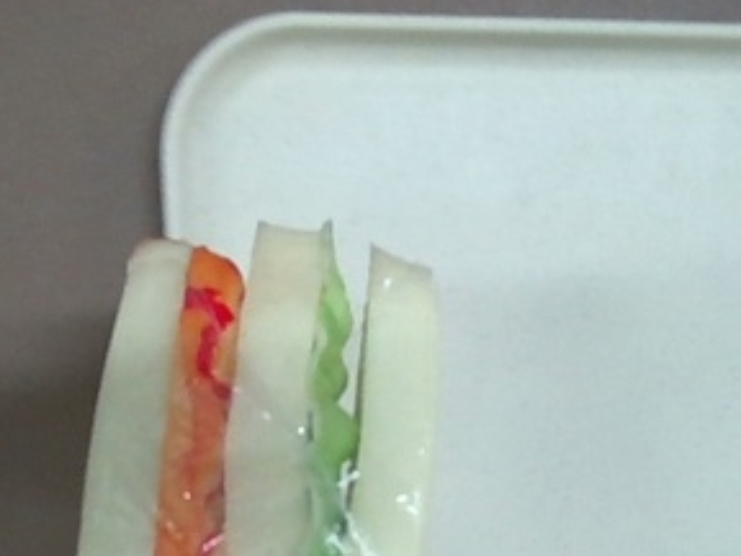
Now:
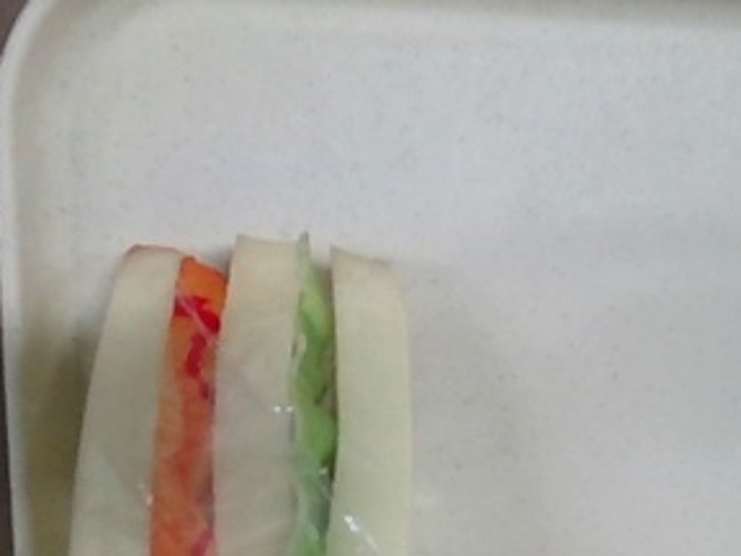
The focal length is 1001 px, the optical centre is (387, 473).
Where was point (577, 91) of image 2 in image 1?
[551, 118]
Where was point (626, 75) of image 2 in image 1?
[585, 106]
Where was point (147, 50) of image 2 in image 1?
[260, 100]
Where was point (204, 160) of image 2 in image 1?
[299, 174]
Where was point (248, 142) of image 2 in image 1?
[328, 161]
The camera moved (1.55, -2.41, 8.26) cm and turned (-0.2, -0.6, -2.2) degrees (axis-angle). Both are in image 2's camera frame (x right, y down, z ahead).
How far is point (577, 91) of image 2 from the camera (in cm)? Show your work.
Match in image 1: (551, 118)
Lens distortion: small
Corrected for the turn = (551, 118) rotated by (0.2, 0.6, 2.2) degrees = (576, 120)
Parallax in y = 120 - 91 = 29 px
Pixels from centre = 120 - 473 = -353 px
Depth = (focal length * move down - pixels from centre * move ahead) / parallax = (1001 * (-2.41) - (-353) * 8.26) / 29 = (-2412.41 - (-2915.78)) / 29 = 503.37 / 29 = 17.4 cm
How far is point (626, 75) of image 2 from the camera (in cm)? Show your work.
Match in image 1: (585, 106)
Lens distortion: small
Corrected for the turn = (585, 106) rotated by (0.2, 0.6, 2.2) degrees = (610, 109)
Parallax in y = 109 - 75 = 34 px
Pixels from centre = 109 - 473 = -364 px
Depth = (focal length * move down - pixels from centre * move ahead) / parallax = (1001 * (-2.41) - (-364) * 8.26) / 34 = (-2412.41 - (-3006.64)) / 34 = 594.23 / 34 = 17.5 cm
